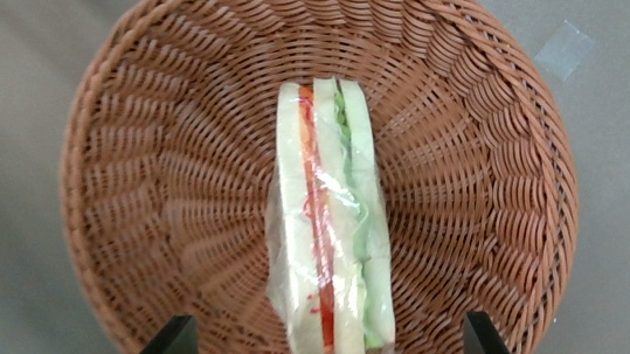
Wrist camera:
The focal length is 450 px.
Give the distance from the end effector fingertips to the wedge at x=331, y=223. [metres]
around 0.051 m

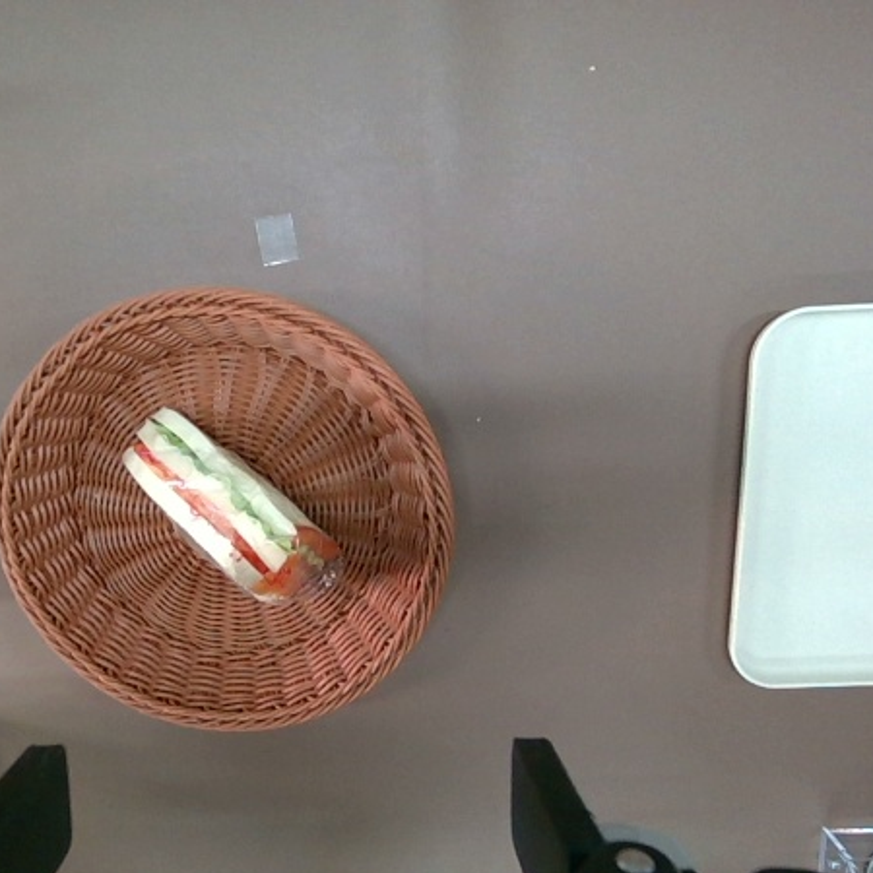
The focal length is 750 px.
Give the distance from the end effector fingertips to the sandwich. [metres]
around 0.273 m

